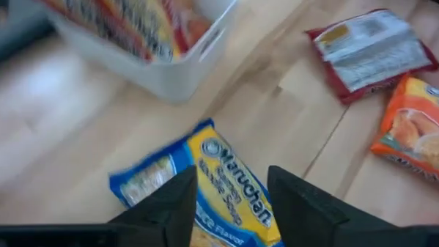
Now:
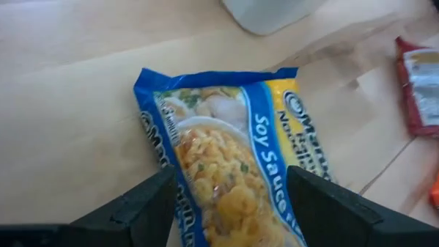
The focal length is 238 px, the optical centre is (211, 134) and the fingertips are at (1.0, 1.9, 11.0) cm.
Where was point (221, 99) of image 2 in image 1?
[158, 172]
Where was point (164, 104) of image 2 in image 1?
[126, 191]
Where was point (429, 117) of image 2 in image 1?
[352, 84]
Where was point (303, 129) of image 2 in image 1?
[220, 162]
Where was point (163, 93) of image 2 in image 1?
[125, 184]
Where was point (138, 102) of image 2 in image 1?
[117, 196]
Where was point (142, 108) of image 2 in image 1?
[117, 199]
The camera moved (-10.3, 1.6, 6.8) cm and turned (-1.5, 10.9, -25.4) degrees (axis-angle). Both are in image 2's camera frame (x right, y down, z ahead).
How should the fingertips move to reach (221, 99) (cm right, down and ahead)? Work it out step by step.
Match in image 1: (158, 172)
Lens distortion: small
Without the rotation = (158, 172) rotated by (1.5, -10.9, 25.4) degrees = (99, 130)
Parallax in x = 99 - 221 = -122 px
Pixels from centre = 99 - 211 = -112 px
Depth = (focal length × move right - pixels from centre × move ahead) / parallax = (238 × (-10.3) - (-112) × 6.8) / (-122) = (-2451.4 - (-761.6)) / (-122) = -1689.8 / (-122) = 13.9 cm
Right of the camera = (x - centre x) × depth / focal length = (221 - 211) × 13.9 / 238 = 0.6 cm
Down from the camera = (y - centre y) × depth / focal length = (99 - 134) × 13.9 / 238 = -2.0 cm
From the fingertips = (right, down, depth) - fingertips = (0.6, -2.0, 13.9) - (1.0, 1.9, 11.0) = (-0.4, -3.9, 2.9) cm
Between the fingers? no
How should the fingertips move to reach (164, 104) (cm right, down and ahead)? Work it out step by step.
Match in image 1: (126, 191)
Lens distortion: small
Without the rotation = (126, 191) rotated by (1.5, -10.9, 25.4) degrees = (55, 134)
Parallax in x = 55 - 164 = -109 px
Pixels from centre = 55 - 211 = -156 px
Depth = (focal length × move right - pixels from centre × move ahead) / parallax = (238 × (-10.3) - (-156) × 6.8) / (-109) = (-2451.4 - (-1060.8)) / (-109) = -1390.6 / (-109) = 12.8 cm
Right of the camera = (x - centre x) × depth / focal length = (164 - 211) × 12.8 / 238 = -2.5 cm
Down from the camera = (y - centre y) × depth / focal length = (104 - 134) × 12.8 / 238 = -1.6 cm
From the fingertips = (right, down, depth) - fingertips = (-2.5, -1.6, 12.8) - (1.0, 1.9, 11.0) = (-3.5, -3.5, 1.8) cm
Between the fingers? no
